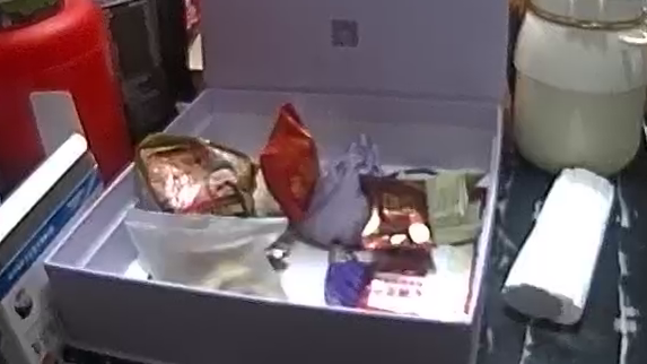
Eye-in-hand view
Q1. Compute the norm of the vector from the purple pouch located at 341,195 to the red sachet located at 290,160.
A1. 3.7cm

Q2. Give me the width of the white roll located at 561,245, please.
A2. 4.3cm

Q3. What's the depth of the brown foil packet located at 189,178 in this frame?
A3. 39.5cm

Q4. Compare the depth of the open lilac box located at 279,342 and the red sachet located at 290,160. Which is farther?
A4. the red sachet

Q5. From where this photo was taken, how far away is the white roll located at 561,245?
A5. 38.8cm

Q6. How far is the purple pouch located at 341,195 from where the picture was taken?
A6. 41.9cm

